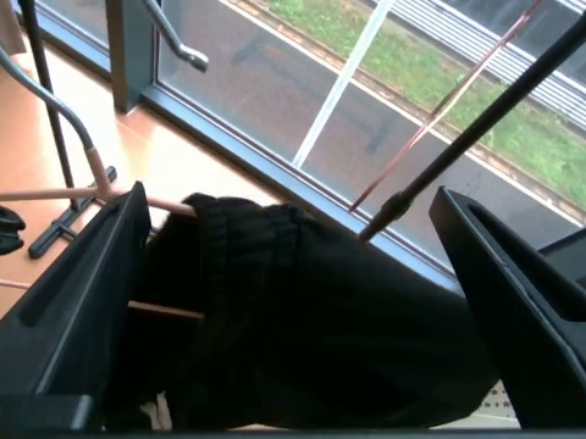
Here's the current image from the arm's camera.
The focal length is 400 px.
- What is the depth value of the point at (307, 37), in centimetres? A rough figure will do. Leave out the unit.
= 115
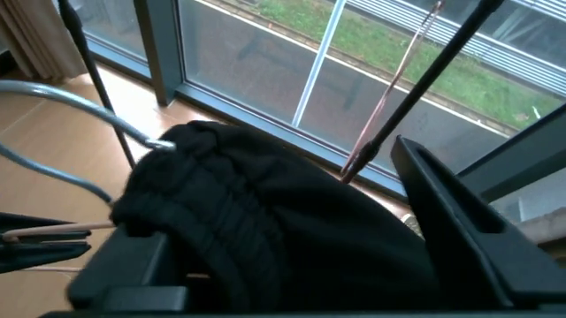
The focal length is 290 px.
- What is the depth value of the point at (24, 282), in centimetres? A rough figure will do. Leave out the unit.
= 101
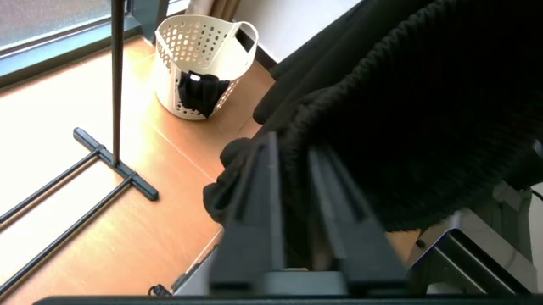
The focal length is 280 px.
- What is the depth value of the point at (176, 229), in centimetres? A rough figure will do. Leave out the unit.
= 107
